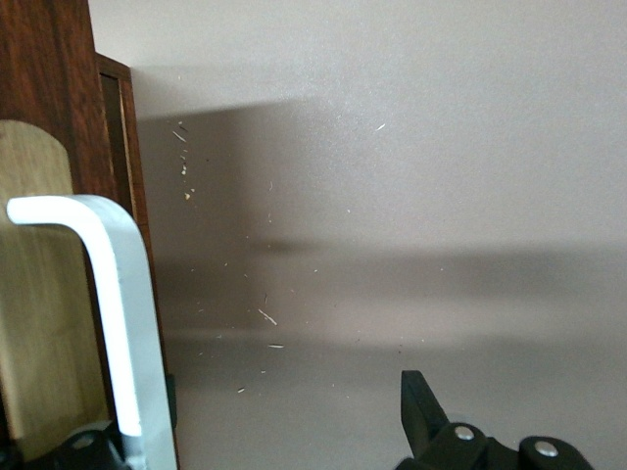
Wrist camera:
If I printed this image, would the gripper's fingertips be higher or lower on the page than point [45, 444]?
higher
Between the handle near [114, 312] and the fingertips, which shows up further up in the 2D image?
the handle near [114, 312]
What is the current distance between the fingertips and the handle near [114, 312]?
0.089 meters
